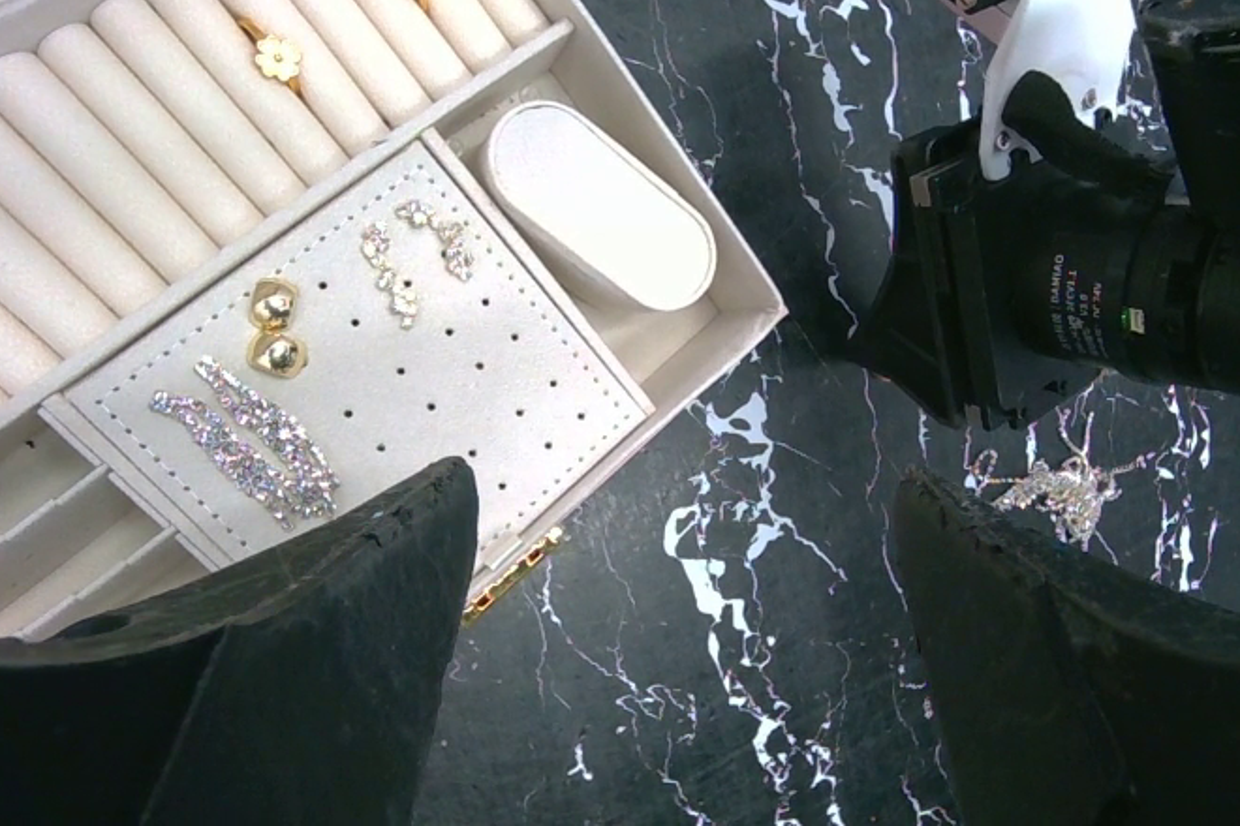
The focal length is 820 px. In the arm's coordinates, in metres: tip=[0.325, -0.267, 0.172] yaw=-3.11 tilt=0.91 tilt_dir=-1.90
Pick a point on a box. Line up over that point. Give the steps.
Box: at (49, 543)
Going straight down, the gripper lands at: (564, 434)
Offset right in the picture: about -0.120 m
Offset up in the picture: about -0.021 m
Picture right, in the arm's axes = (cos(yaw), sin(yaw)) = (cos(-3.11), sin(-3.11)) = (-1.000, -0.032)
Picture up, in the arm's axes = (-sin(yaw), cos(yaw)) = (0.032, -1.000)
Move = offset right * picture right + offset up * picture up = -0.120 * (-1.000, -0.032) + (-0.021) * (0.032, -1.000) = (0.119, 0.025) m
New position = tip + move = (0.325, -0.267) + (0.119, 0.025) = (0.444, -0.242) m
Distance to move = sqrt(0.119^2 + 0.025^2) = 0.122 m
Lined up before the move (within 0.02 m)? 0.122 >= 0.02, so no
